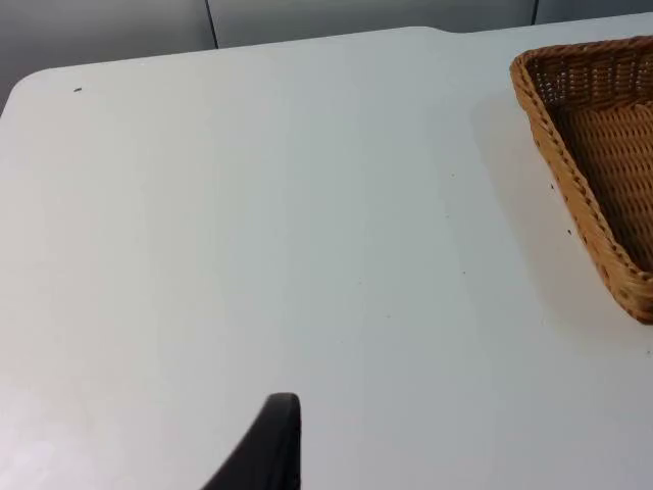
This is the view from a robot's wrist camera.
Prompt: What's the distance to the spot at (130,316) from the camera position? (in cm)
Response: 50.0cm from the camera.

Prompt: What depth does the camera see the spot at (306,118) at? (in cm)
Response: Estimated at 65.8cm.

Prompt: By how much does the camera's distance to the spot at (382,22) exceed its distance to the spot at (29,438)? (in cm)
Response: by 37.1cm

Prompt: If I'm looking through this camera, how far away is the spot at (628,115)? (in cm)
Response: It's about 60.6cm away.

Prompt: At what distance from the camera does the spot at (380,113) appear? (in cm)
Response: That's 65.4cm.

